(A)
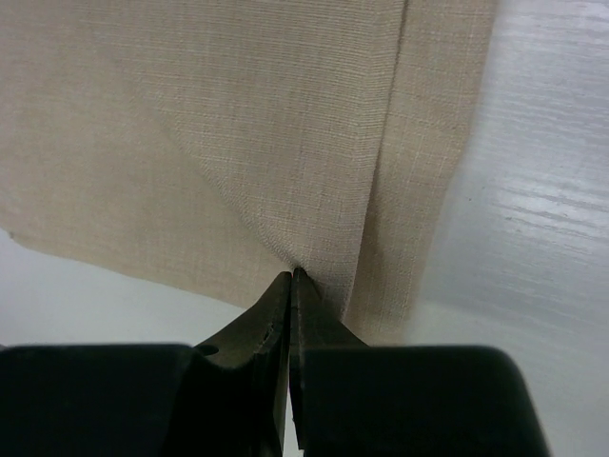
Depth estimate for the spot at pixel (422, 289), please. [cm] 15.6 cm
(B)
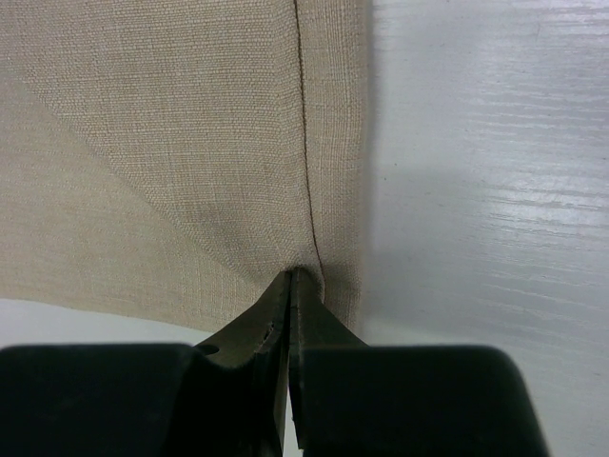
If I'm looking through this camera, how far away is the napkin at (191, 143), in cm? 14.3 cm
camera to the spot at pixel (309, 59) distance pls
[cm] 11.7 cm
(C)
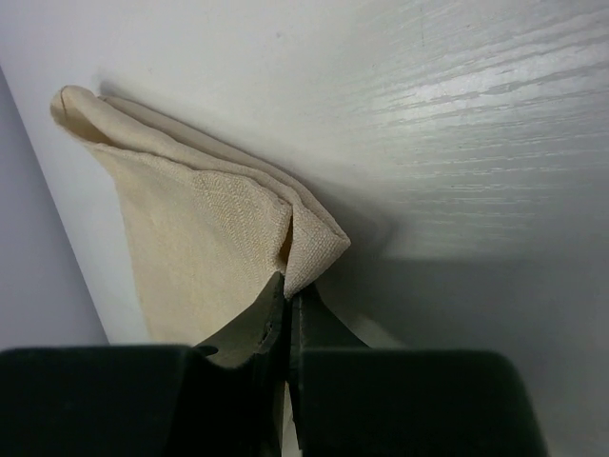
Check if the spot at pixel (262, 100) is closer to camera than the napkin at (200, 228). yes
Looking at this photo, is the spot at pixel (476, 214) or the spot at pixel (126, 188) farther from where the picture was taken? the spot at pixel (126, 188)
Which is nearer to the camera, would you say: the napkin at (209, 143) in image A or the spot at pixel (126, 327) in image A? the napkin at (209, 143) in image A
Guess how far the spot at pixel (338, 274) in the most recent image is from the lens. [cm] 14.3 cm
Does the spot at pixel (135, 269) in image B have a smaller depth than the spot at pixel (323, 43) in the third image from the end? no
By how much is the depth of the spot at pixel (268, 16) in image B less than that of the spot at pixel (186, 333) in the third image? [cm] 16.9 cm
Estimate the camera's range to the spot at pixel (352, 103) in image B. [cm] 11.9 cm
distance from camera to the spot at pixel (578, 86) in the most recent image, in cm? 7.1 cm
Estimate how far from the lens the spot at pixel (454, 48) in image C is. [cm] 8.5 cm
